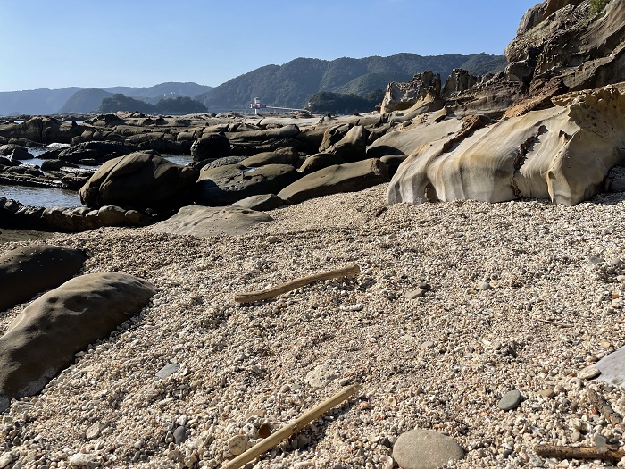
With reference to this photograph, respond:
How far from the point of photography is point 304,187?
1206cm

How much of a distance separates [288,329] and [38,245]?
4721 millimetres

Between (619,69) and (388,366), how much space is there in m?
13.0

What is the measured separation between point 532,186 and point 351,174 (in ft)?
18.1

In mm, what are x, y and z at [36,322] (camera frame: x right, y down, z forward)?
(-2745, 878, 5035)

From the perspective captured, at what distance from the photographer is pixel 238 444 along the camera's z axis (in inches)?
128

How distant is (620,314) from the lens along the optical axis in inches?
145

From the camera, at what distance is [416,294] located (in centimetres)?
502

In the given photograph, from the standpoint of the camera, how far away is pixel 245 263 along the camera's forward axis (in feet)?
22.1

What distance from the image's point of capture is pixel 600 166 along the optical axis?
667 cm

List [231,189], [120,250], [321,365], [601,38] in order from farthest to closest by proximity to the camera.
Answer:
1. [601,38]
2. [231,189]
3. [120,250]
4. [321,365]

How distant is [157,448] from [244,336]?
4.69 ft

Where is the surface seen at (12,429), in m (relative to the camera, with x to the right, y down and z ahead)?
(-2.34, 1.52, 3.96)

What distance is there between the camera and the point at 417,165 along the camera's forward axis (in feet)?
29.6

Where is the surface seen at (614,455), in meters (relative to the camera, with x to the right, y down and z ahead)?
(1.45, 1.06, 2.44)

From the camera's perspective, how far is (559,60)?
56.3ft

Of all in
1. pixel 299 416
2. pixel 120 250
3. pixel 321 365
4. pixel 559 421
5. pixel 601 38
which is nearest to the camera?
pixel 559 421

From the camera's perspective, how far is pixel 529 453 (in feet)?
8.63

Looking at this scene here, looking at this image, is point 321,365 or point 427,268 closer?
point 321,365

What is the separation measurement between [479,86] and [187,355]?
1878 centimetres

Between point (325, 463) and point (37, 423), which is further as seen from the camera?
point (37, 423)

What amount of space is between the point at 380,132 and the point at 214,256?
14701mm

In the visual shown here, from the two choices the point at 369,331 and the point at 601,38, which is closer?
the point at 369,331
